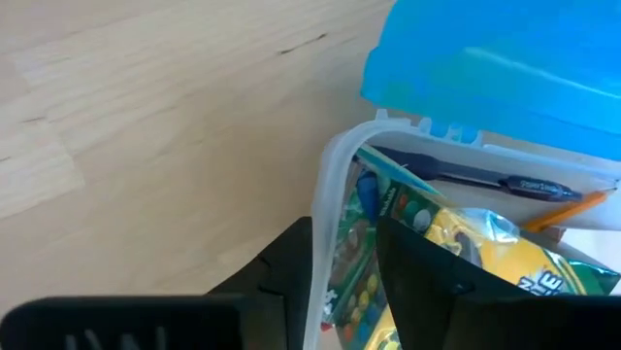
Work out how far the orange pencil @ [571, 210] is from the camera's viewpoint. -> 16.5 cm.
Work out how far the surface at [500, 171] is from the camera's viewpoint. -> 15.1 cm.
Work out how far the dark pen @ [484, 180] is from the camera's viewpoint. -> 14.7 cm.
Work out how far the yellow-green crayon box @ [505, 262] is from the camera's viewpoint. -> 11.2 cm.
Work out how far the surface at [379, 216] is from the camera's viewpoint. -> 10.4 cm.
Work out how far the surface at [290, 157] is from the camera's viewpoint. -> 13.2 cm.
